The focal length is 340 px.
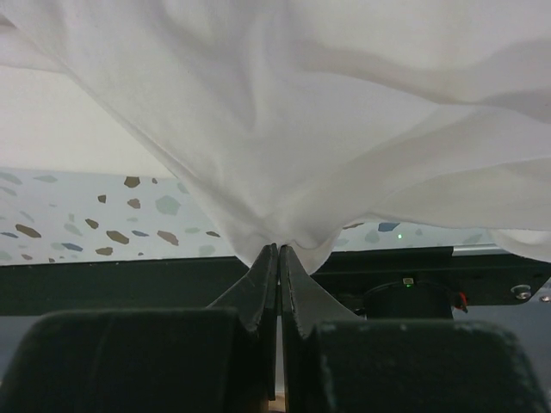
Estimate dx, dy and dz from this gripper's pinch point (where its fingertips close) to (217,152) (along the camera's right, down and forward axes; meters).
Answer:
(-0.030, -0.047, 0.015)

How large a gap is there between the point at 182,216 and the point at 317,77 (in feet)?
0.451

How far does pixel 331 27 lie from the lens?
121mm

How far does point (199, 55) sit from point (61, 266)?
0.262 m

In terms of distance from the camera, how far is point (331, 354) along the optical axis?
31 millimetres

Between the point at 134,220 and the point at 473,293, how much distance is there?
0.893 feet

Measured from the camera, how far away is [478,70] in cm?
13.0

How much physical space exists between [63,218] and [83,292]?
0.437 feet

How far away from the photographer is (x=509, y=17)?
117mm

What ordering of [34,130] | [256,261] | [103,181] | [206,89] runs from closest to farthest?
1. [256,261]
2. [206,89]
3. [34,130]
4. [103,181]

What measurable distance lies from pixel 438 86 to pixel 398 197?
0.062 meters

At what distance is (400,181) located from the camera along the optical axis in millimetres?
163

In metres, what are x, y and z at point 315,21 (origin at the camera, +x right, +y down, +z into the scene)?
(0.012, -0.068, 0.119)

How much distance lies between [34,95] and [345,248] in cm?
20.3

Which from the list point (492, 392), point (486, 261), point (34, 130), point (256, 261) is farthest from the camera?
point (486, 261)

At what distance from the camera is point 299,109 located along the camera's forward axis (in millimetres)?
143

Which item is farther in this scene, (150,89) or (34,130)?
(34,130)

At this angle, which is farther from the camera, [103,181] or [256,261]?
[103,181]

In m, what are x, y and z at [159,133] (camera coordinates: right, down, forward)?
(-0.058, -0.037, 0.160)

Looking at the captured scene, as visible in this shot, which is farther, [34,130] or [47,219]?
[47,219]

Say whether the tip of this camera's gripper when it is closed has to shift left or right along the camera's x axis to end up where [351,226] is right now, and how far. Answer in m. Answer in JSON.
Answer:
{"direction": "right", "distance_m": 0.047}

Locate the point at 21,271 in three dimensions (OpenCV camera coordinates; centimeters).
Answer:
(-24.5, 5.6, 31.5)

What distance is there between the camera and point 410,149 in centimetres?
15.4

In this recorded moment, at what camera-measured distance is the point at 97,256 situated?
0.284 m

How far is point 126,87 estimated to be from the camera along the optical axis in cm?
14.2

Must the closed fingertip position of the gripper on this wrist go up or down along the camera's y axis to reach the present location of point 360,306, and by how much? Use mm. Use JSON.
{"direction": "down", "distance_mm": 56}

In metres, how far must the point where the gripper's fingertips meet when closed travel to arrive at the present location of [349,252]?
0.115
